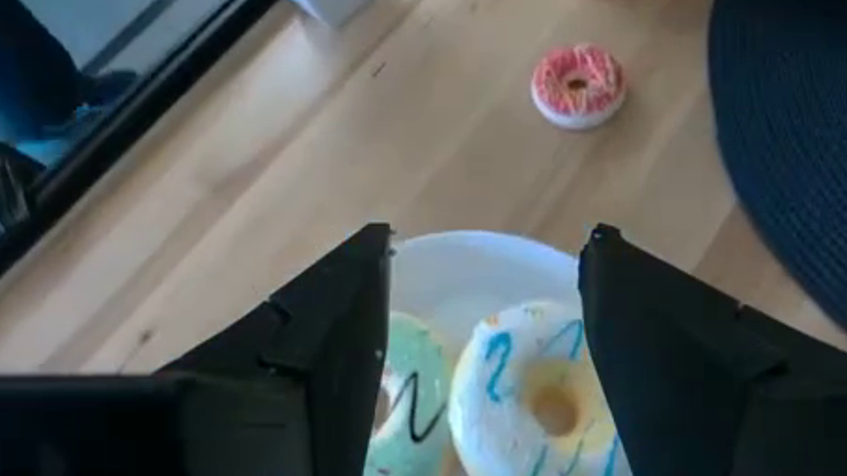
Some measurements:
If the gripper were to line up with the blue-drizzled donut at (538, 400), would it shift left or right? right
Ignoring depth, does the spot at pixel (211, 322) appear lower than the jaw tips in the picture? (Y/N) Y
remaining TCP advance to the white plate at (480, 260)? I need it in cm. 16.5 cm
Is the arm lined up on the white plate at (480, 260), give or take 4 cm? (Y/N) N
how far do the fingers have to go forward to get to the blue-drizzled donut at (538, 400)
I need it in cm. 8.8 cm
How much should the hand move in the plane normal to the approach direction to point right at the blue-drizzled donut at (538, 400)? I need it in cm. right: 2.7 cm and down: 11.2 cm
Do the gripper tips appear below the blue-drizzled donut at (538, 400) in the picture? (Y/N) N
